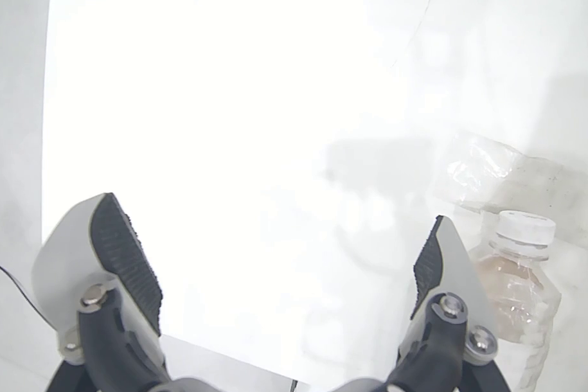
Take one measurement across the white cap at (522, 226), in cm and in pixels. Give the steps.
Actual size: about 3.0 cm
Endpoints: (498, 221), (554, 234)
Size in the image = sqrt((554 - 498)^2 + (234 - 221)^2) = 57 px
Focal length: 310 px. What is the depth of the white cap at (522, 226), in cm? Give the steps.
Depth = focal length * actual size / size in the image = 310 * 3.0 / 57 = 16.3 cm
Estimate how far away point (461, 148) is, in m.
0.203
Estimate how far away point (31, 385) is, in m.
1.263
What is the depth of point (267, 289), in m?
0.258
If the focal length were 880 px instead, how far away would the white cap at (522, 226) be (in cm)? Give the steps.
Depth = focal length * actual size / size in the image = 880 * 3.0 / 57 = 46.3 cm
